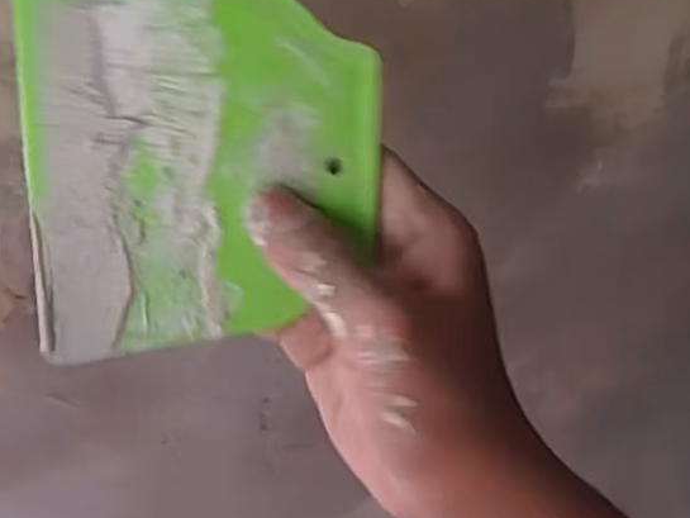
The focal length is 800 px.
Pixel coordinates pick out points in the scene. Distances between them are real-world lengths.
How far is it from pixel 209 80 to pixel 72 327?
0.091m

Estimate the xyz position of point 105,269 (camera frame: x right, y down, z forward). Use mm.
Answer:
(-75, 3, 253)

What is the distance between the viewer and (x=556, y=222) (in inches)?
23.68

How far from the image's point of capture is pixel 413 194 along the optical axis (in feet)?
0.803

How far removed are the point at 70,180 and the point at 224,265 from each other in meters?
0.053

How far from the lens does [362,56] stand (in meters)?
0.234

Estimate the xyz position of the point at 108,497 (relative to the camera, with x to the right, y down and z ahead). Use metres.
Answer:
(-0.138, 0.140, 0.477)

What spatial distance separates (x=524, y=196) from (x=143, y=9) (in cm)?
38.9

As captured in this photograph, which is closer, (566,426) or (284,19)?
(284,19)

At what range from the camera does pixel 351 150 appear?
0.242 metres

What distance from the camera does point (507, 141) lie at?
54.5 cm

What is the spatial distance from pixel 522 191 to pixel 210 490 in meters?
0.293

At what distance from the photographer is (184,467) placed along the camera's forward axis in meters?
0.491

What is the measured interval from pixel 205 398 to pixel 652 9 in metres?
0.408

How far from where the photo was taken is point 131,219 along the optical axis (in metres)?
0.248

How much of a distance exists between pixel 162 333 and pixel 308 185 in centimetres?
6.7

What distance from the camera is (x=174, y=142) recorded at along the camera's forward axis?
9.48 inches

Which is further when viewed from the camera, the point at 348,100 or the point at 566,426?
the point at 566,426

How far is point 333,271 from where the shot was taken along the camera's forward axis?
22.8 cm

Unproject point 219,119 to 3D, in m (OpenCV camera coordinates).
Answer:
(-0.037, -0.042, 0.239)
